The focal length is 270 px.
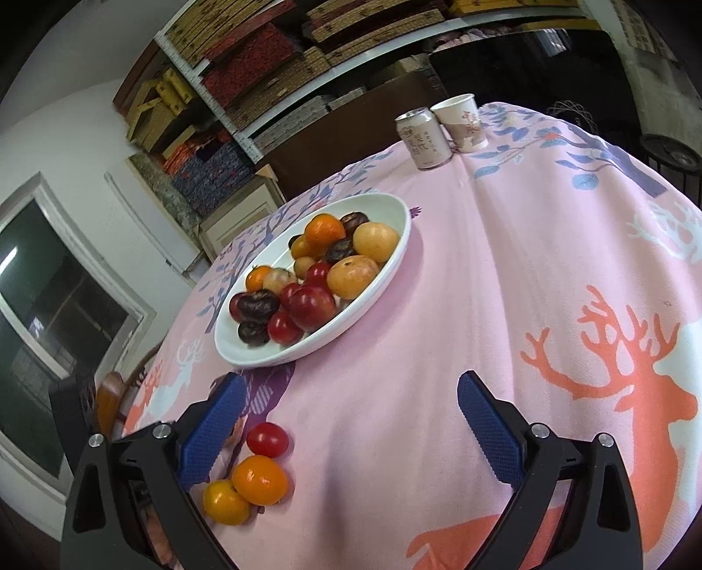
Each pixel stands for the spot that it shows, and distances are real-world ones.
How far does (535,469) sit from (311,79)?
128.3 centimetres

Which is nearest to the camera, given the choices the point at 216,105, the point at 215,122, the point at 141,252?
the point at 216,105

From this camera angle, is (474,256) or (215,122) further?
(215,122)

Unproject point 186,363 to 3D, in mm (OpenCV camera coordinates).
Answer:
(-268, 103, 369)

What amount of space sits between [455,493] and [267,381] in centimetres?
19.2

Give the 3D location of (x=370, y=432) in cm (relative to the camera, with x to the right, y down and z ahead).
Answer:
(1.1, 8.3, 15.4)

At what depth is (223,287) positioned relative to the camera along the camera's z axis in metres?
0.501

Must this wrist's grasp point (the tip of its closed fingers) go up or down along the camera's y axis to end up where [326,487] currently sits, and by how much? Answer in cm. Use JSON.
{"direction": "down", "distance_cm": 8.1}

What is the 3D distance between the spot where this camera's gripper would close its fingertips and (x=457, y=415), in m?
0.062

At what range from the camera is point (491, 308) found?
162 millimetres

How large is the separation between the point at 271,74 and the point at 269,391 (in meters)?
1.238

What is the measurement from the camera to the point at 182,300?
1325mm

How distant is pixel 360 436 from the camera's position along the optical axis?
15.5cm

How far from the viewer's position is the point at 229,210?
4.217 ft

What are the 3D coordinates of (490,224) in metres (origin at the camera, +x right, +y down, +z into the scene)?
(0.124, -0.068, 0.215)

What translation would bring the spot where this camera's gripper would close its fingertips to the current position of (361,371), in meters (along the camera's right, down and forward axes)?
(0.005, 0.016, 0.063)

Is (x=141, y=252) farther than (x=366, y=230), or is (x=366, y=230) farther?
(x=141, y=252)

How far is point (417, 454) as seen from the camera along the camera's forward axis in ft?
0.418

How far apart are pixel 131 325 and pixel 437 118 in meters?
1.571

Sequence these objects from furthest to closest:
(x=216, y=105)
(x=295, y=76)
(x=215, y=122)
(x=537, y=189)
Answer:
1. (x=215, y=122)
2. (x=216, y=105)
3. (x=295, y=76)
4. (x=537, y=189)

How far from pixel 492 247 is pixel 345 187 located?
37.3 centimetres

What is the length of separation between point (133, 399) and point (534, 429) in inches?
54.08

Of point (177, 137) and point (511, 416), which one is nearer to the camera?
point (511, 416)

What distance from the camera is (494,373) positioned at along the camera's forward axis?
0.132 meters

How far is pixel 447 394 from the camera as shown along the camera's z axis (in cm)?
14.3

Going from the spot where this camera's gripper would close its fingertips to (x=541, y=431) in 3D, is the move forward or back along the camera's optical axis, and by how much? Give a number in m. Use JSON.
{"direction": "back", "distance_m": 0.067}

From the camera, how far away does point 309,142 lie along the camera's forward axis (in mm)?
1055
